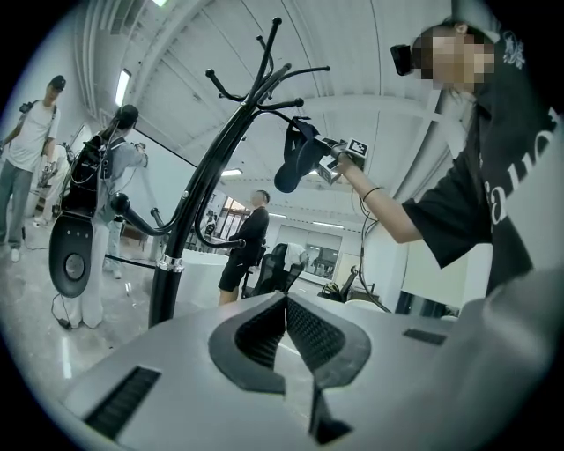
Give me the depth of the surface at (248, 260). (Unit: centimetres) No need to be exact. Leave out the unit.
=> 143
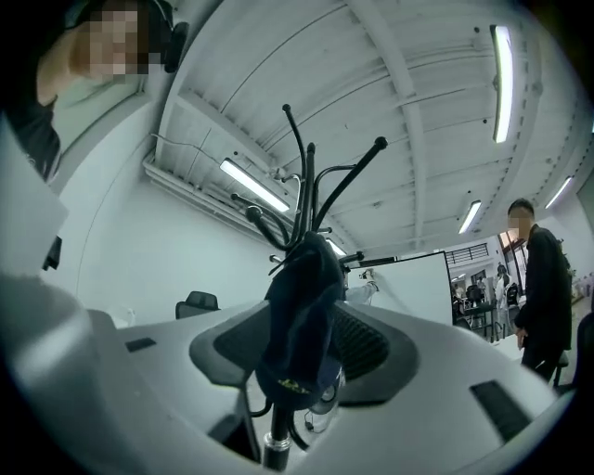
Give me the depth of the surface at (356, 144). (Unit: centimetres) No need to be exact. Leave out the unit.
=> 148
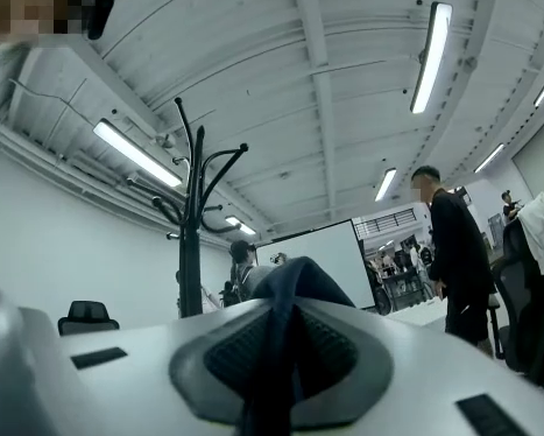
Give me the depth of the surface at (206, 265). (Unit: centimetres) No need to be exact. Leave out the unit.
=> 415
